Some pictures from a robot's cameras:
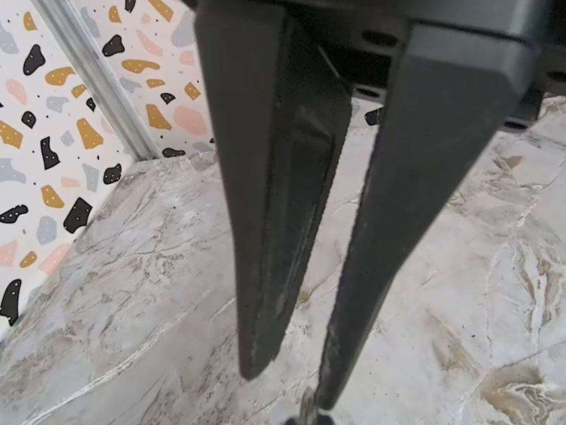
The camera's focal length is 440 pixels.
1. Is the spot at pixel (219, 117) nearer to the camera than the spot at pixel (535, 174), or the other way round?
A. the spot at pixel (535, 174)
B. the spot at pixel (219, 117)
B.
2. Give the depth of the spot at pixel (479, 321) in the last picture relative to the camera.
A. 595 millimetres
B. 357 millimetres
B.
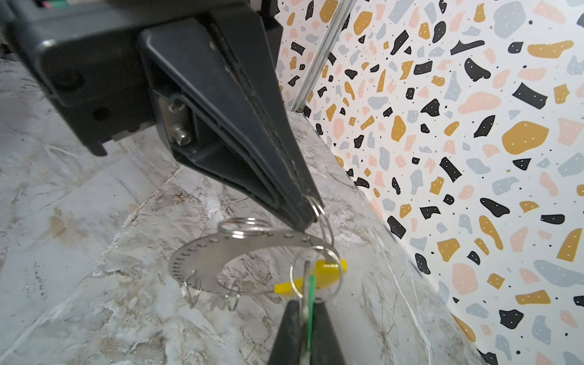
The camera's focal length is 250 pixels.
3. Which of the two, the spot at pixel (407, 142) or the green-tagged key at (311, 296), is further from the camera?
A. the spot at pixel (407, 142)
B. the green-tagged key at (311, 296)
A.
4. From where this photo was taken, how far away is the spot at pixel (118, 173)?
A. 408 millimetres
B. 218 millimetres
A.
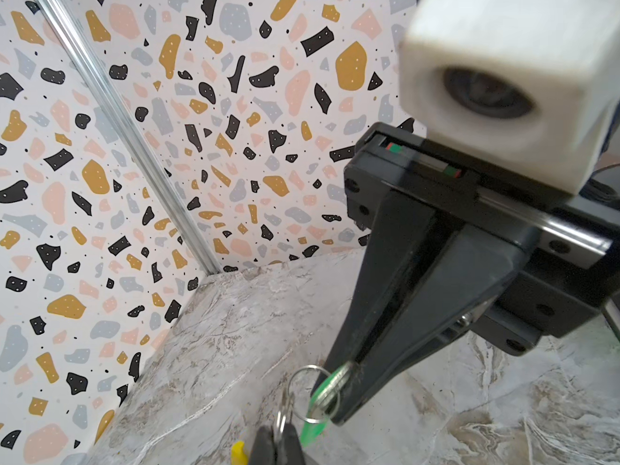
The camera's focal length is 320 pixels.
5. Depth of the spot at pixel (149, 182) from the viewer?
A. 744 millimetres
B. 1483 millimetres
A.
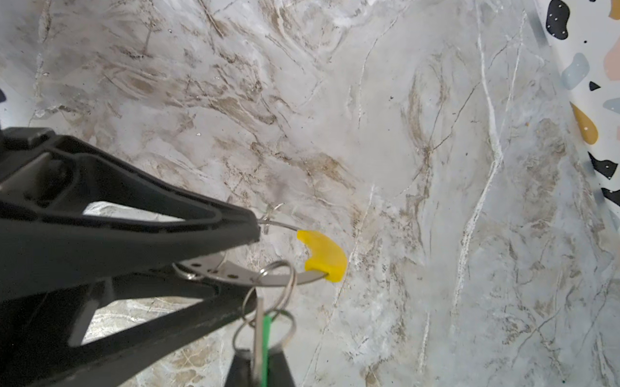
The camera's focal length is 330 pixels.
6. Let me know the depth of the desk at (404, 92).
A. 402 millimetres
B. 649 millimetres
A.
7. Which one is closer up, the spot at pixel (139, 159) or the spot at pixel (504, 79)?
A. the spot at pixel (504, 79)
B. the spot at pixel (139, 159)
B.
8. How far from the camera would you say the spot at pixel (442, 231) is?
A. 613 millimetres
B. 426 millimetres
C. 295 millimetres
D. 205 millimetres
B.
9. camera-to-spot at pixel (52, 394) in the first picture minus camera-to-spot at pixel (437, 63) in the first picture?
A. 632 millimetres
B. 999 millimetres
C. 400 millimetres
C.
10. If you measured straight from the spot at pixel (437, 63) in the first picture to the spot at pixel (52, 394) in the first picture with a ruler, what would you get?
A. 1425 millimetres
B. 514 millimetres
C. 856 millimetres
B.
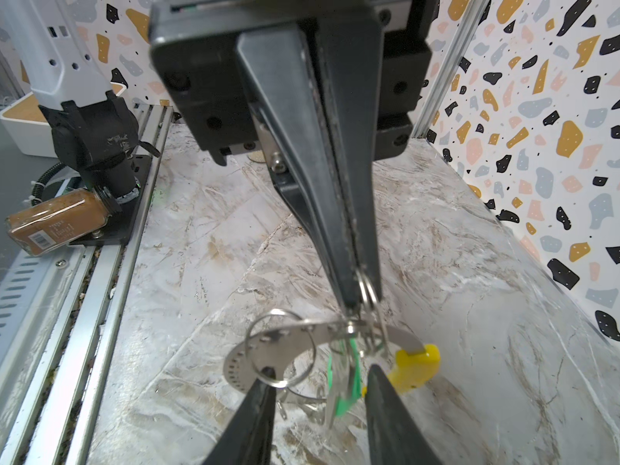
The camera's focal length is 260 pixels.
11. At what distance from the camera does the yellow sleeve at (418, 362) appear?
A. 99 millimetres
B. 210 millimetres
A.
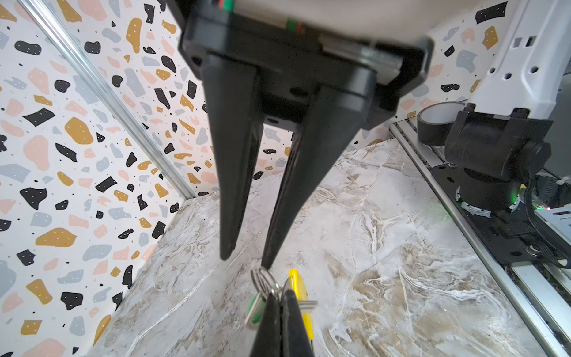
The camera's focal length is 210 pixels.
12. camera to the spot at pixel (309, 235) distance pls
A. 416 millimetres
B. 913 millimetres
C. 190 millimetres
A.
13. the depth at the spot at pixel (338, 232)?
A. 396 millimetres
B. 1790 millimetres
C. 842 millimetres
A.
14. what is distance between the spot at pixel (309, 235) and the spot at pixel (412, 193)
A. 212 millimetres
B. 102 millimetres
A.
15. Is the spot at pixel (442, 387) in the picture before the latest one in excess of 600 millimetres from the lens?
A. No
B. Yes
A.
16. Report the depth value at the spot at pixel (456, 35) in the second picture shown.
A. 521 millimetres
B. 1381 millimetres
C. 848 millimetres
A.
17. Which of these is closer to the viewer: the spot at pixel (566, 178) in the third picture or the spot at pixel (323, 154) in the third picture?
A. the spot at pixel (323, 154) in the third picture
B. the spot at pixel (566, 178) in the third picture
B.
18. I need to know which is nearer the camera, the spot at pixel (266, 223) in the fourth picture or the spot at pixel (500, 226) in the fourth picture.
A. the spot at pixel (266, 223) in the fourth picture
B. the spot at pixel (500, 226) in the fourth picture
A.
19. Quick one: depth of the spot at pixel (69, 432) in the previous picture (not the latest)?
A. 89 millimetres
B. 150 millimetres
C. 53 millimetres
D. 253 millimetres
D.
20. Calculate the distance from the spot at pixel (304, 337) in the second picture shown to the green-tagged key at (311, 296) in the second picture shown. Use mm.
14 millimetres.
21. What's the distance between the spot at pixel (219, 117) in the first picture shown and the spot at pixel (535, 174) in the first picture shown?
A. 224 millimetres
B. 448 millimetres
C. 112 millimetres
B.
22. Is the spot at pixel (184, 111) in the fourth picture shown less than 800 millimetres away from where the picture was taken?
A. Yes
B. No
A.
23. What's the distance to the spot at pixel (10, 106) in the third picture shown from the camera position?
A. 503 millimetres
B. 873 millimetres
A.
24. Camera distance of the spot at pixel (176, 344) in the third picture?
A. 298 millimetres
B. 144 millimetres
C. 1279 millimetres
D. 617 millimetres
D.
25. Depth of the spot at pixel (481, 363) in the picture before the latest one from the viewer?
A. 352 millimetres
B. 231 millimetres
A.
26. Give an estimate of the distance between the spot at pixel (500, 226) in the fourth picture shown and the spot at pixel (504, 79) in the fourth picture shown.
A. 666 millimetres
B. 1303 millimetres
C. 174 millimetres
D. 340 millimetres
C.
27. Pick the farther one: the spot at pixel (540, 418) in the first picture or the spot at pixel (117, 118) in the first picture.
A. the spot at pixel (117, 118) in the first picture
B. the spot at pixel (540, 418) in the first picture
A.
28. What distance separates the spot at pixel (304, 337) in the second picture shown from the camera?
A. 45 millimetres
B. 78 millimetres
B.
